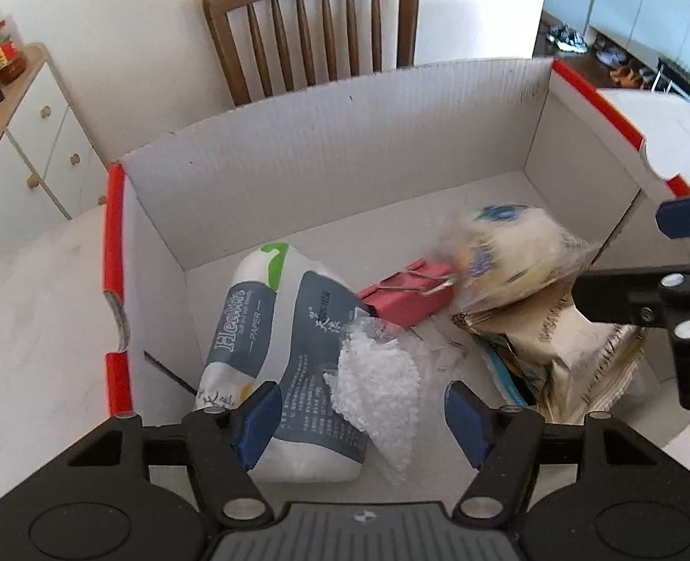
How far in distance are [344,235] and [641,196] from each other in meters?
0.196

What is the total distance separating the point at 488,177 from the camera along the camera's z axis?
0.978 ft

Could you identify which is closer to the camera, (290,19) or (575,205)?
(575,205)

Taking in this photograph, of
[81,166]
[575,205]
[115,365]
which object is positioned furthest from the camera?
[81,166]

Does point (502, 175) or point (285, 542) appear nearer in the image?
point (285, 542)

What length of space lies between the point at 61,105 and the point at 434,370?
2.998 ft

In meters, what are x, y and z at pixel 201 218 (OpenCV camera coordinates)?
(-0.090, -0.039, 0.239)

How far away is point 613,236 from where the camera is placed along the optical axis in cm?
22.1

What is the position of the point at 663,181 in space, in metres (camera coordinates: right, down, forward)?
(0.172, -0.056, 0.164)

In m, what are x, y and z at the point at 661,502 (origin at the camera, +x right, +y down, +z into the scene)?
(0.055, 0.038, 0.046)

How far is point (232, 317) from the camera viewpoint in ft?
0.583

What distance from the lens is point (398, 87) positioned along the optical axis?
8.26 inches

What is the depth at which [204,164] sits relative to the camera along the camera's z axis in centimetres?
21.0

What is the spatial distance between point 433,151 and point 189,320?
0.194 m

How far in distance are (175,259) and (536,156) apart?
27.5cm

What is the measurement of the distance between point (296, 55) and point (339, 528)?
0.975 meters

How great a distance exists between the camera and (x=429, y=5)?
851 mm

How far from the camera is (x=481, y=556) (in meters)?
0.045

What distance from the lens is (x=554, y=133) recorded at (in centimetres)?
24.6

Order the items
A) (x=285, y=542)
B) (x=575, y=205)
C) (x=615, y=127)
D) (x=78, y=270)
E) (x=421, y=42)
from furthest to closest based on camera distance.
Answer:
(x=421, y=42), (x=78, y=270), (x=575, y=205), (x=615, y=127), (x=285, y=542)

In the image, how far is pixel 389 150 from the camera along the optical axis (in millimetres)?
247

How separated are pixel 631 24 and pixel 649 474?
2.570 m

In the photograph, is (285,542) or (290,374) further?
(290,374)
